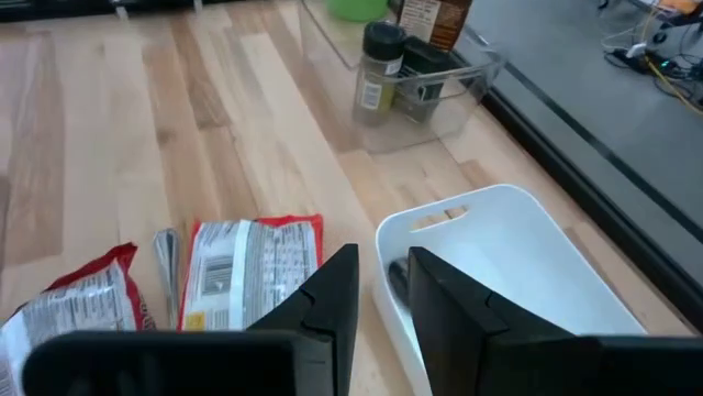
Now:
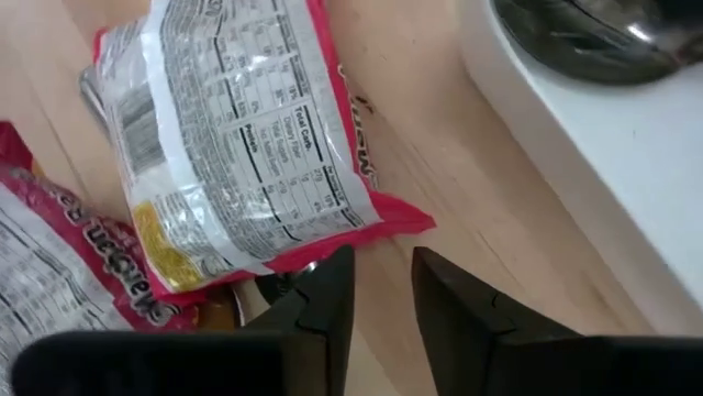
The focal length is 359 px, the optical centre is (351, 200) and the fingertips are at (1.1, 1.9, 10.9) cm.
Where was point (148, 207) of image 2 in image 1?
[201, 314]
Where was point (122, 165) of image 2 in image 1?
[192, 288]
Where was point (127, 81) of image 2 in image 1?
[220, 250]
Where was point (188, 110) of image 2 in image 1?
[251, 274]
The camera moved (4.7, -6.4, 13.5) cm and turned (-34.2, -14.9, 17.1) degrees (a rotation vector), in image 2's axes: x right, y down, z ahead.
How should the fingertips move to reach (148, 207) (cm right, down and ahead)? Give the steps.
Same point in image 1: (201, 314)
Lens distortion: small
Corrected for the turn = (201, 314) rotated by (34.2, 14.9, -17.1) degrees = (311, 118)
Shift in x = 311 − 148 = 163 px
Pixels from centre = 311 − 351 = -40 px
Depth = (focal length × move right − pixels from centre × move ahead) ÷ shift = (359 × 4.7 − (-40) × 13.5) ÷ 163 = (1687.3 − (-540)) ÷ 163 = 2227.3 ÷ 163 = 13.7 cm
Right of the camera = (x − centre x) × depth ÷ focal length = (148 − 351) × 13.7 ÷ 359 = -7.7 cm
Down from the camera = (y − centre y) × depth ÷ focal length = (207 − 200) × 13.7 ÷ 359 = 0.3 cm
From the fingertips = (right, down, depth) − fingertips = (-7.7, 0.3, 13.7) − (1.1, 1.9, 10.9) = (-8.8, -1.6, 2.8) cm
Is that point where the fingertips would close? no
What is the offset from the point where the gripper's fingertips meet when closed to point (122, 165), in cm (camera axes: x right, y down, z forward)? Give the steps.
Same point in image 1: (192, 288)
Lens distortion: small
Corrected for the turn = (192, 288) rotated by (34.2, 14.9, -17.1) degrees = (293, 98)
Shift in x = 293 − 122 = 171 px
Pixels from centre = 293 − 351 = -58 px
Depth = (focal length × move right − pixels from centre × move ahead) ÷ shift = (359 × 4.7 − (-58) × 13.5) ÷ 171 = (1687.3 − (-783)) ÷ 171 = 2470.3 ÷ 171 = 14.4 cm
Right of the camera = (x − centre x) × depth ÷ focal length = (122 − 351) × 14.4 ÷ 359 = -9.2 cm
Down from the camera = (y − centre y) × depth ÷ focal length = (165 − 200) × 14.4 ÷ 359 = -1.4 cm
From the fingertips = (right, down, depth) − fingertips = (-9.2, -1.4, 14.4) − (1.1, 1.9, 10.9) = (-10.3, -3.3, 3.5) cm
Is that point where the fingertips would close? no
